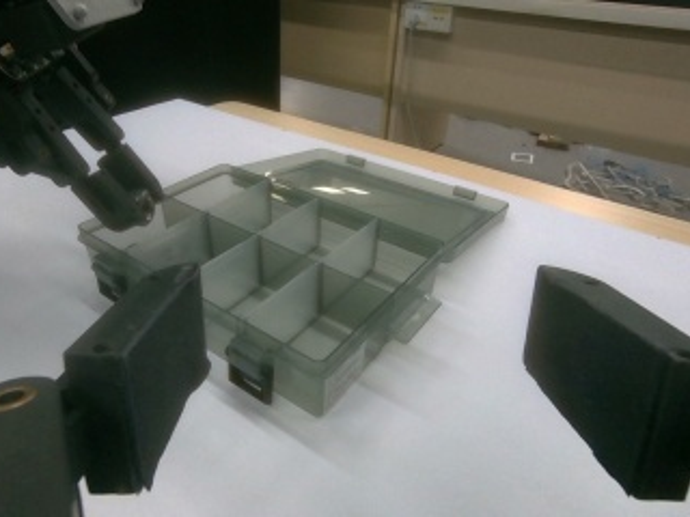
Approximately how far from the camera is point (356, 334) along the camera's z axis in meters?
0.224

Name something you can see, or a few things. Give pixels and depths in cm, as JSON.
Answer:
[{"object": "box", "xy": [298, 378], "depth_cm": 21.7}]

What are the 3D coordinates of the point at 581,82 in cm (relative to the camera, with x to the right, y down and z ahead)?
(72.7, -54.3, 147.5)

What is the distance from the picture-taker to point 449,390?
0.818ft

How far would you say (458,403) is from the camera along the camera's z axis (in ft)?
0.796

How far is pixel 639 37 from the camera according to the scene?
4.411 ft

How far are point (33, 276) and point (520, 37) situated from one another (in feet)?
5.152

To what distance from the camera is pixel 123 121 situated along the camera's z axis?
22.01 inches

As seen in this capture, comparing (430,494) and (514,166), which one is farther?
(514,166)

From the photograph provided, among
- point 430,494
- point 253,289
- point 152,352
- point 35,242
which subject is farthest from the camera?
point 35,242

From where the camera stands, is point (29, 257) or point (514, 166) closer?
point (29, 257)

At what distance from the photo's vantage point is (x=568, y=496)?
8.07 inches

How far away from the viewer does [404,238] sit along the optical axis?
1.014 feet

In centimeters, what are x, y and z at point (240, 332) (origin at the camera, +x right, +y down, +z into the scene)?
(-5.0, 3.6, 22.4)

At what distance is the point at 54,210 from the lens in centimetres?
38.2

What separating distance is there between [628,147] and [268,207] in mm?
1519

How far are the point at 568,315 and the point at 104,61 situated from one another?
42.58 inches

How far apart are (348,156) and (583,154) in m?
2.221
